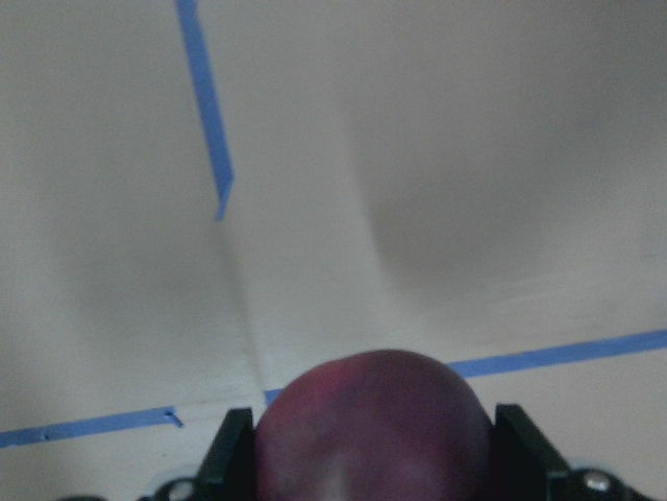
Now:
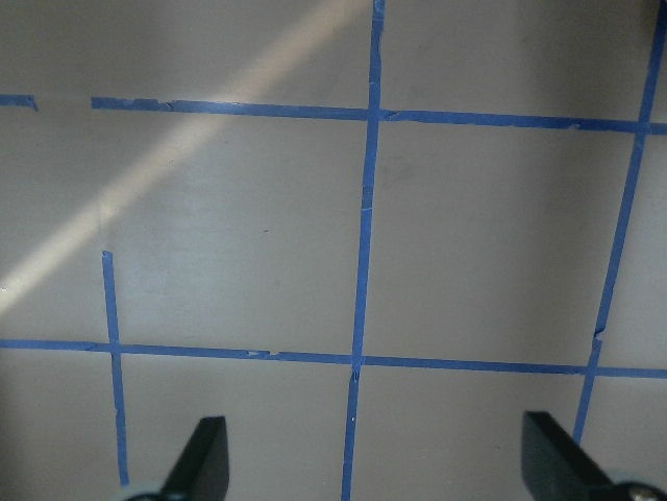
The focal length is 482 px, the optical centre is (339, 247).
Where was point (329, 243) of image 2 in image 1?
out of view
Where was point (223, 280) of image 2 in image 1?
out of view
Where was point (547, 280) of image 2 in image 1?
out of view
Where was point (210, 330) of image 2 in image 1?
out of view
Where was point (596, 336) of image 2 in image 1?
out of view
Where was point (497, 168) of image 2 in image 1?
out of view
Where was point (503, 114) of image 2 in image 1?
out of view
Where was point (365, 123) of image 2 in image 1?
out of view
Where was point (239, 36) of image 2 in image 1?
[505, 245]
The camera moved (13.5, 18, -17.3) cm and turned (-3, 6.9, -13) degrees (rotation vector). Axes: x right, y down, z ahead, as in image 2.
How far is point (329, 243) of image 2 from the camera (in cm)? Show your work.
Match in image 1: out of view, so can't triangulate
Estimated depth ~ 45.4 cm
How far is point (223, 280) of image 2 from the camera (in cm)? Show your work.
Match in image 1: out of view, so can't triangulate
Estimated depth ~ 46.6 cm
